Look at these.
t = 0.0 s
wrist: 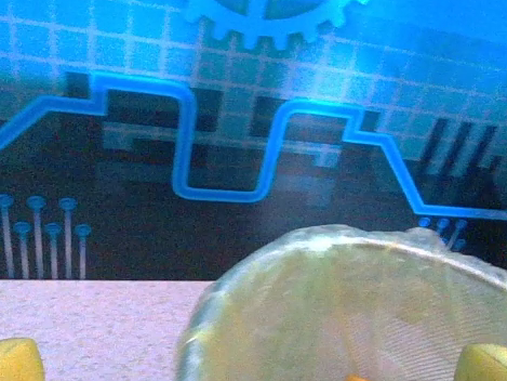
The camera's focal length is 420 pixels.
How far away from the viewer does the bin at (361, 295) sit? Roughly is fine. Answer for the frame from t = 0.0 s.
31 centimeters from the camera.

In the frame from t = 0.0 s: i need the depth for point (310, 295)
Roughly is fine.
Somewhere near 30 centimeters.

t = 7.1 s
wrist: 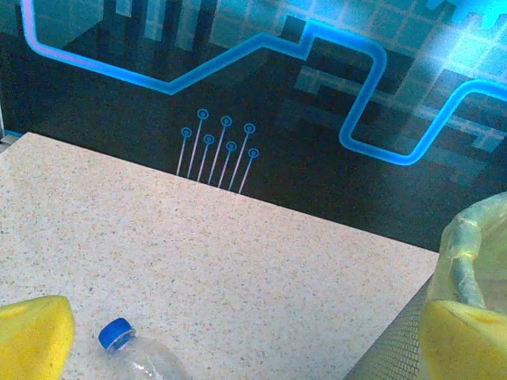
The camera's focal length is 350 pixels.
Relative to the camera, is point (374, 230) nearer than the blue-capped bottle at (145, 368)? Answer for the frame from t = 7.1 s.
No.

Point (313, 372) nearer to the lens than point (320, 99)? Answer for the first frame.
Yes.

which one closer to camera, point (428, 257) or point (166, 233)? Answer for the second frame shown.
Should be point (166, 233).

